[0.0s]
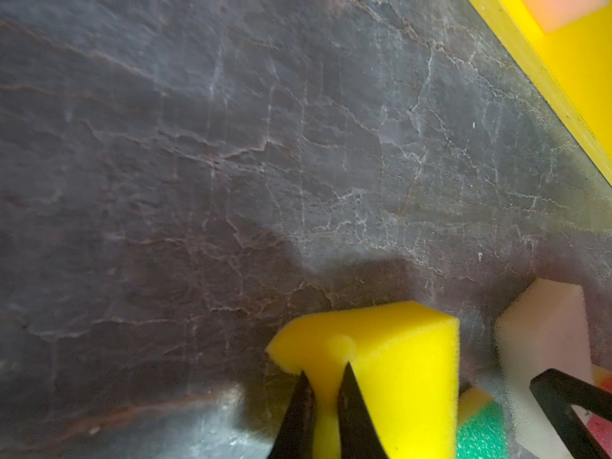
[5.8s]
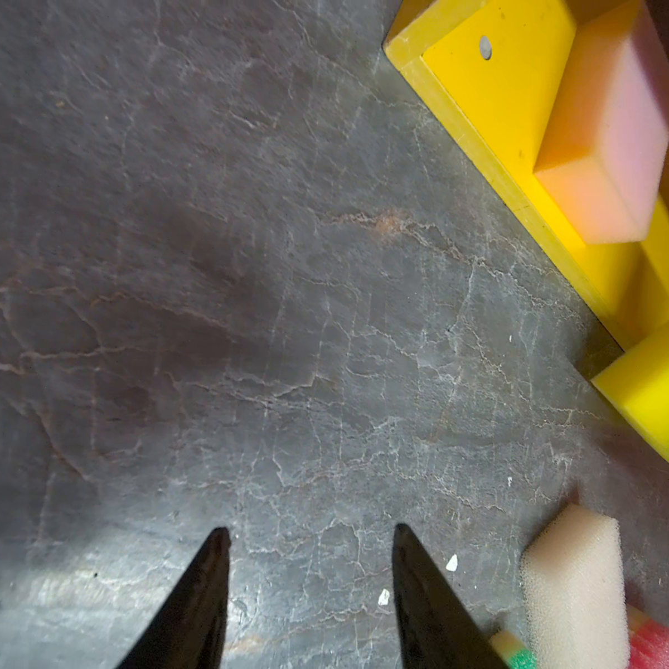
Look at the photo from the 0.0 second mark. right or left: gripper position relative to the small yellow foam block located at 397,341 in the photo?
left
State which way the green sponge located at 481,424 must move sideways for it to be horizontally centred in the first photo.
left
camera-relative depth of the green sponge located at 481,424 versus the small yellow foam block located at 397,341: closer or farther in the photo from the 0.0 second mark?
farther
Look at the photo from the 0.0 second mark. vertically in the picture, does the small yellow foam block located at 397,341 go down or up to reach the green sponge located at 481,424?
down
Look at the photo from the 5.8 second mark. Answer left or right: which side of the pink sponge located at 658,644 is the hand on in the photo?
left
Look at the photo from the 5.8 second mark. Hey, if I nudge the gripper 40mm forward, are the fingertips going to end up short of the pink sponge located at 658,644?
yes
